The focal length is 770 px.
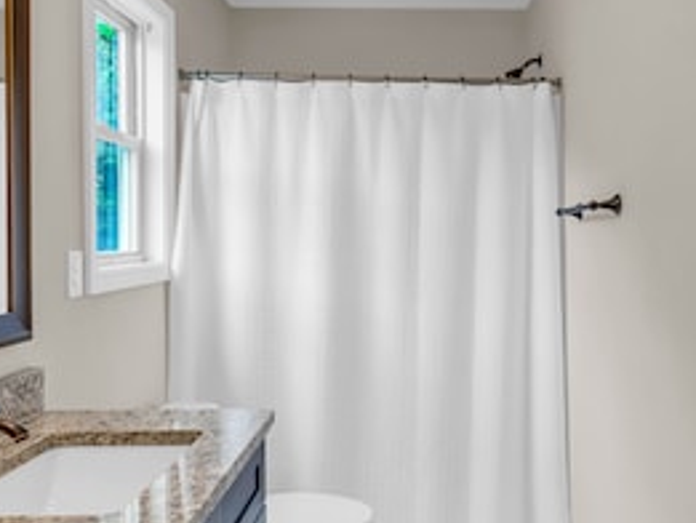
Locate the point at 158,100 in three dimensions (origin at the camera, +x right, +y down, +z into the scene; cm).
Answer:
(-64, -56, 276)

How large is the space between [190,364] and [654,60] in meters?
1.92

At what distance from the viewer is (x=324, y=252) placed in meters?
2.98

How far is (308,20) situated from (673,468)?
2704 mm

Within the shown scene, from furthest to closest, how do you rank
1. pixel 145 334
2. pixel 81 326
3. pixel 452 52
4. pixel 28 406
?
pixel 452 52 > pixel 145 334 > pixel 81 326 > pixel 28 406

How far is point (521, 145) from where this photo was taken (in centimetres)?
292

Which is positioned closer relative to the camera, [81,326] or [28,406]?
[28,406]

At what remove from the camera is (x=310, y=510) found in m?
2.52

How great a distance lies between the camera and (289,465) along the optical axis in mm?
2994

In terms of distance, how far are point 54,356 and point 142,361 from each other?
2.25 feet

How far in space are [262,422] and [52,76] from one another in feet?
3.17

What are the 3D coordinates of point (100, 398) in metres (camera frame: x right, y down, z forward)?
(-0.68, 0.38, 2.27)

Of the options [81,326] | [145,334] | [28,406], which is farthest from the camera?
[145,334]

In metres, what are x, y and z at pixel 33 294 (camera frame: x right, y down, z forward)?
(-0.70, 0.07, 1.84)

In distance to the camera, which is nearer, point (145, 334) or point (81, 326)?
point (81, 326)

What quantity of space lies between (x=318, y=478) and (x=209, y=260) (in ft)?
3.05

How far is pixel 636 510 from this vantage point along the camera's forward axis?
79.2 inches

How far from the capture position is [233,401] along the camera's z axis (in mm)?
2968

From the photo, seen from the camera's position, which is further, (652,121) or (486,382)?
(486,382)

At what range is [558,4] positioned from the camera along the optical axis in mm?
2856

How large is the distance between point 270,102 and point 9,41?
1.37m

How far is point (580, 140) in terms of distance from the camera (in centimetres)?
259

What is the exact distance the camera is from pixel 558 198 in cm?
290
